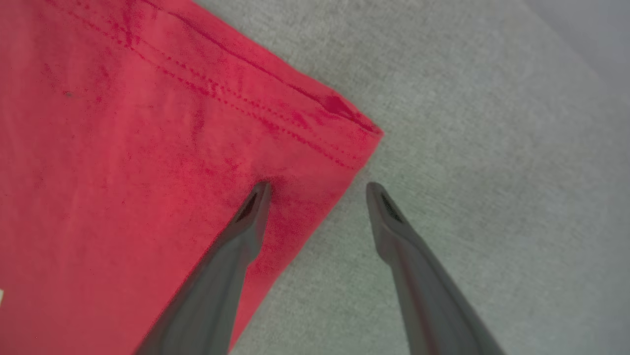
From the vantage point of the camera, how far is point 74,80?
9.1cm

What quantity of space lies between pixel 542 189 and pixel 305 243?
0.434ft

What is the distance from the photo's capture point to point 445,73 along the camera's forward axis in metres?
0.107

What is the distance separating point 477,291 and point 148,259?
0.573ft

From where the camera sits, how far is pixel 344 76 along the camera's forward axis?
3.95 inches

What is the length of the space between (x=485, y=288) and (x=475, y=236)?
3.7 cm

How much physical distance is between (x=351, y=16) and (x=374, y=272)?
11.9 cm

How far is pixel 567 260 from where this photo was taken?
0.142 m

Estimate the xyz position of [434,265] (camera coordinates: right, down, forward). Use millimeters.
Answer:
(35, 26, 69)

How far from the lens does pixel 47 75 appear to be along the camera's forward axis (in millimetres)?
90

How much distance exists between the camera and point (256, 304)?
121mm

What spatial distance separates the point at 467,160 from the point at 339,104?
0.070m

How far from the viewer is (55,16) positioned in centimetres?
8.5

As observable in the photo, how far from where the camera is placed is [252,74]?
9.5cm

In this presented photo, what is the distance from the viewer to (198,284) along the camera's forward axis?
0.061 m

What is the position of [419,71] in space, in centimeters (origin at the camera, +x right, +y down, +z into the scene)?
(4.7, -4.6, 10.6)

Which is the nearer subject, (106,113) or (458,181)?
(106,113)

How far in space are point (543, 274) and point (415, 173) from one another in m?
0.115

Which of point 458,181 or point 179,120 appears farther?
point 458,181

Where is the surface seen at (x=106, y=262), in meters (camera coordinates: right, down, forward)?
(-0.094, 0.040, 0.106)
